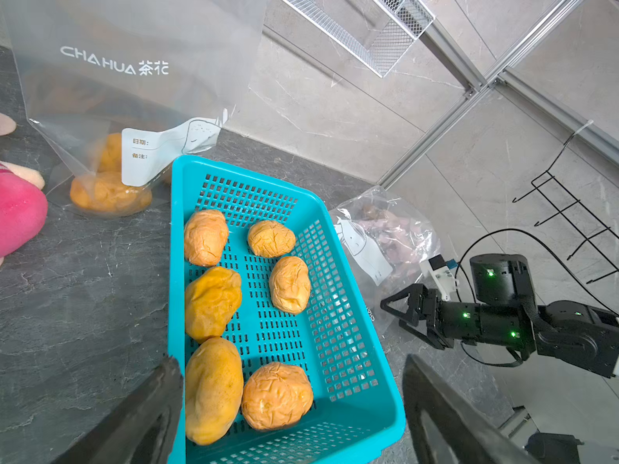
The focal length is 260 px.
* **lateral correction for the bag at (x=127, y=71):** Left 140 millimetres.
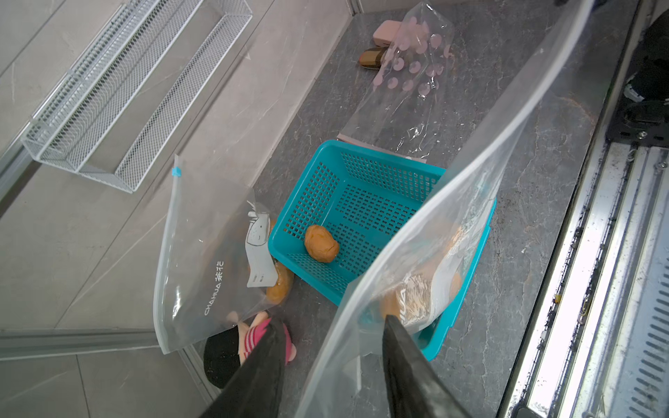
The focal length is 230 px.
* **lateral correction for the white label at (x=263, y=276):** Left 128 millimetres.
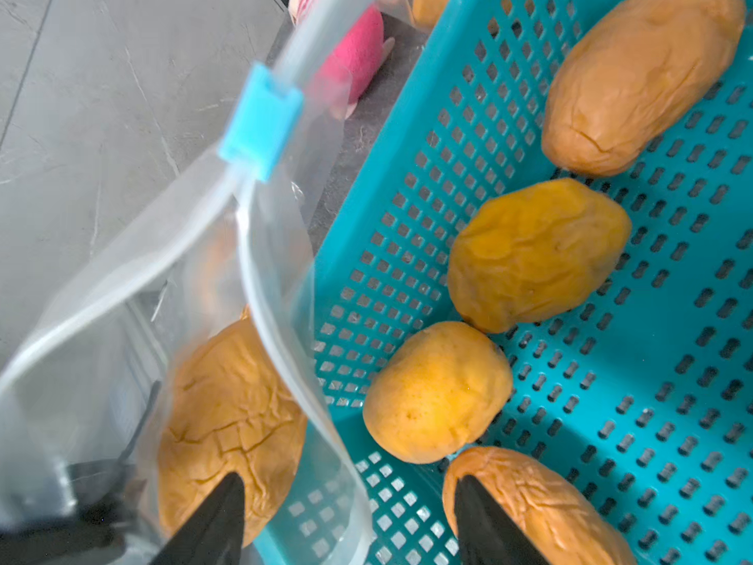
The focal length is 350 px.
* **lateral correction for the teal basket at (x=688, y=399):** Right 161 millimetres.
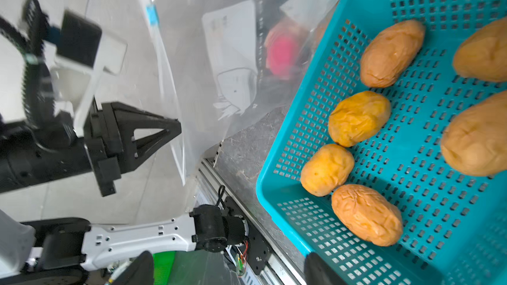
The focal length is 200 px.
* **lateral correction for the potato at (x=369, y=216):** Right 176 millimetres.
